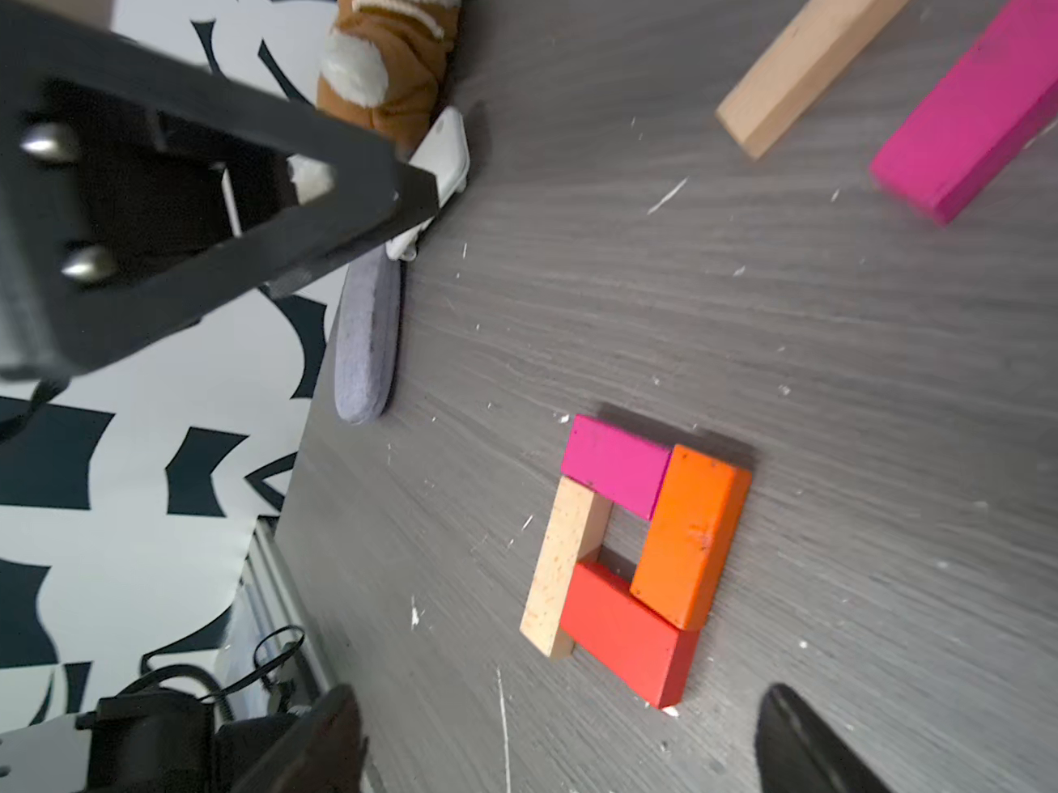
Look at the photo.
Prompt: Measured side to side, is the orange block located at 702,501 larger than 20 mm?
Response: yes

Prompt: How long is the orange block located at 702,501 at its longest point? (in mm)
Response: 60 mm

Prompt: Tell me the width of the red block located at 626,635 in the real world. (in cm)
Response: 3.0 cm

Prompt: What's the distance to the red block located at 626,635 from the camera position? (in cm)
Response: 22.0 cm

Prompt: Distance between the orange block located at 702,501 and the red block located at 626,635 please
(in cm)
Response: 6.2 cm

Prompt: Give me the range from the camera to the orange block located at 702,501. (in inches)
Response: 8.1 in

